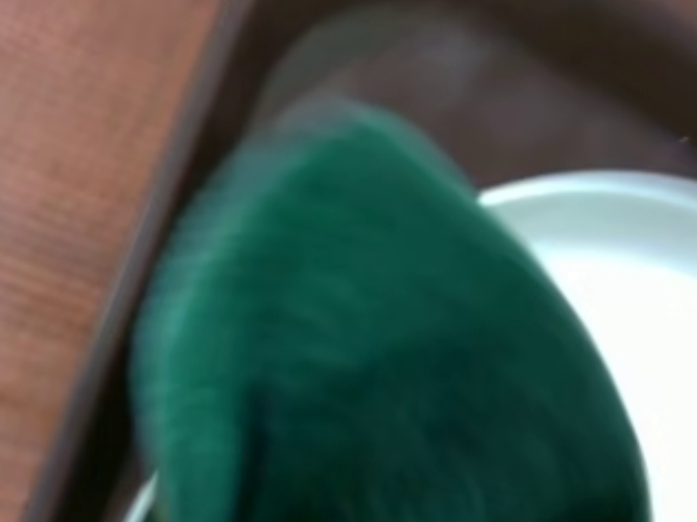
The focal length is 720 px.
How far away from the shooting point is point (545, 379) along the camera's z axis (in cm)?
14.3

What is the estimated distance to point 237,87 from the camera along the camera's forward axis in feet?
0.418

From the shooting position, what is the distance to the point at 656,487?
153 mm

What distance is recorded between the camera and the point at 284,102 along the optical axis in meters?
0.130

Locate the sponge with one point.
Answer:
(375,401)

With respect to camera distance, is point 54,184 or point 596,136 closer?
point 54,184

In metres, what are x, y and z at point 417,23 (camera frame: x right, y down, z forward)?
(0.012, -0.045, 0.143)

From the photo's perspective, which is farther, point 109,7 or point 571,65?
point 571,65

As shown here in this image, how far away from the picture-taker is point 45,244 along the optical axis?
0.110 meters

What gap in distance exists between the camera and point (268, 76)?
0.426 ft

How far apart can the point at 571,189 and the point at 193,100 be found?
78mm

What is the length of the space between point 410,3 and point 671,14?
0.067 m

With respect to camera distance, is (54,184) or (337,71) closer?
(54,184)

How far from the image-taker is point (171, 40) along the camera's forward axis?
0.404ft

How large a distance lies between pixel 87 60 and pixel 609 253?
0.108 metres

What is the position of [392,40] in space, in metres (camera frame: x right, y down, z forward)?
(0.008, -0.041, 0.141)

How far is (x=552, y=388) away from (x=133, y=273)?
82 mm

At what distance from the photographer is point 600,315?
0.501 feet
